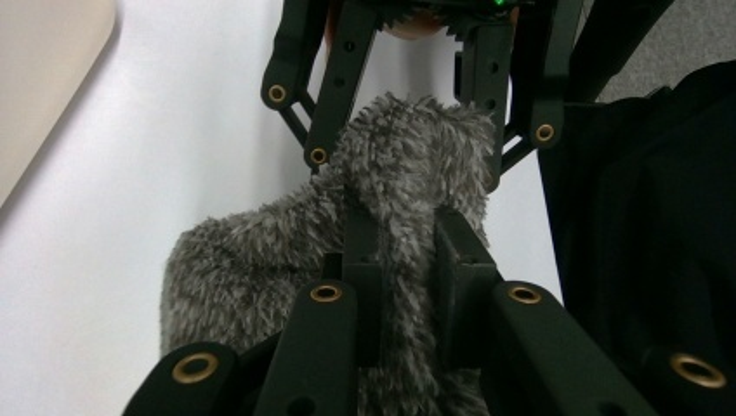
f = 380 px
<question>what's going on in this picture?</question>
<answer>two black robot grippers are at a fluffy grey piece of material over a white table, one from the bottom and one from the top.</answer>
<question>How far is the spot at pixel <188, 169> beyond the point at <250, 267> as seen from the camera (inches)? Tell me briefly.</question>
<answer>The spot at pixel <188, 169> is farther by 3.3 inches.</answer>
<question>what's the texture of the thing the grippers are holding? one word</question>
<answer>fuzzy</answer>
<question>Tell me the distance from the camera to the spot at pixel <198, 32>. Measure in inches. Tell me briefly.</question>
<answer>Estimated at 8.5 inches.</answer>
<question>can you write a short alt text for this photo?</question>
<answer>black robotic grippers handling a shaggy grey item on a white surface.</answer>
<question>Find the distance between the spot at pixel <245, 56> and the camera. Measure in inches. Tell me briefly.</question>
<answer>It's 8.3 inches away.</answer>
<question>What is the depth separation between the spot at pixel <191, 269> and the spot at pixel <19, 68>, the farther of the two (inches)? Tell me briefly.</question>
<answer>Around 2.3 inches deeper.</answer>
